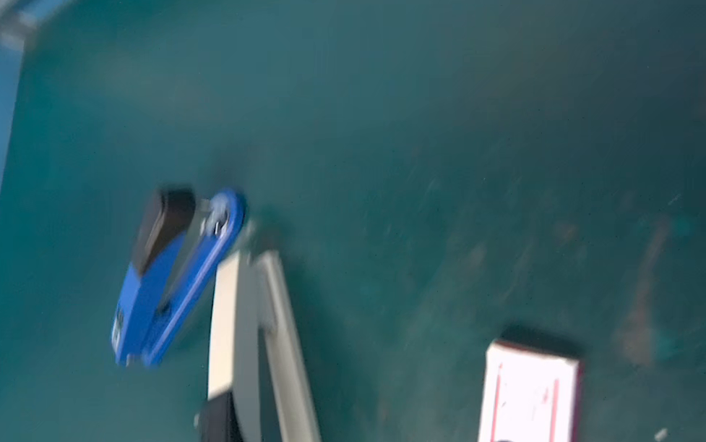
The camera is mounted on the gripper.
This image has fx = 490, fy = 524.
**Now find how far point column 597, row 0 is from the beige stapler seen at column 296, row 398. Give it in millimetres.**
It's about 264 mm.

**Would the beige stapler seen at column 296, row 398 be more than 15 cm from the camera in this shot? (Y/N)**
Y

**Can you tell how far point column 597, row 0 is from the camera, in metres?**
Roughly 0.228 m from the viewpoint.

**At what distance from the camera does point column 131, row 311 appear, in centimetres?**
Close to 37.1 cm.

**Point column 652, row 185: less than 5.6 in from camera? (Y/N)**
N

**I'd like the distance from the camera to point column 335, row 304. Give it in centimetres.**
Looks like 30.4 cm.

